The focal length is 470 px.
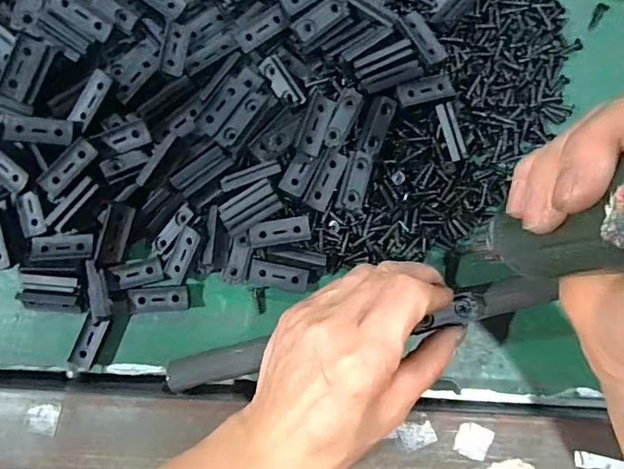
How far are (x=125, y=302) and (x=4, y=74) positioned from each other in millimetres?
145

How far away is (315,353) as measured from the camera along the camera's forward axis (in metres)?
0.212

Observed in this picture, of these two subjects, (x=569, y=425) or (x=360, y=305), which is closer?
(x=360, y=305)

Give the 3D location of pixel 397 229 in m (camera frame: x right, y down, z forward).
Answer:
(0.051, -0.003, 0.279)

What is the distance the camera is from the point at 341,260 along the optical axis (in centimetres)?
28.1

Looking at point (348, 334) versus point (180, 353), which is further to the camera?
point (180, 353)

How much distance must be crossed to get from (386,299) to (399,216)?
80mm

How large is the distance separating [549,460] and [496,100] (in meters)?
0.215

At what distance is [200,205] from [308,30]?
119 mm

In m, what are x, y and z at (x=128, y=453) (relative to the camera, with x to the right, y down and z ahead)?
(-0.106, 0.126, 0.270)

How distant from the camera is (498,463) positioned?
27.0 cm

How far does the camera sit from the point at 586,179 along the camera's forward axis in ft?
0.472

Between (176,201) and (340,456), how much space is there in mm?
163

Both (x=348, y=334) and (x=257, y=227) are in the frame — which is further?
(x=257, y=227)

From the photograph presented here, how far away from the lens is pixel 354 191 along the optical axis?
26.5 cm

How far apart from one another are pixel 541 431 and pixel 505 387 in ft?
0.097

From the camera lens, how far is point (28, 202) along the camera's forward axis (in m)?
0.268

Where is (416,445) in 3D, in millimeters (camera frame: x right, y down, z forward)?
(61, 122, 269)

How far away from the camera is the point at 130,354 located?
28.6 cm

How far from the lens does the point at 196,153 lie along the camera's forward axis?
0.899 feet

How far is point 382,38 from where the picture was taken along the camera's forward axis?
27.4cm
